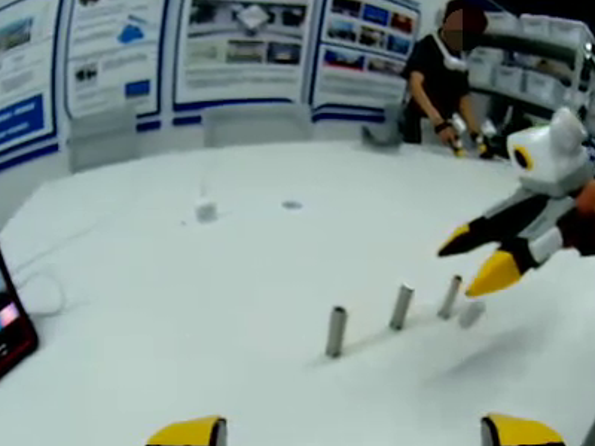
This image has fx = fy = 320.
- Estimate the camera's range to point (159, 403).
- 22.4 cm
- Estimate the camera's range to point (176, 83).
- 186.0 cm
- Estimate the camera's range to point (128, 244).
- 46.4 cm
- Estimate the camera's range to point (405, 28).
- 231.0 cm
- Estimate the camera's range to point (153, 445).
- 7.1 cm
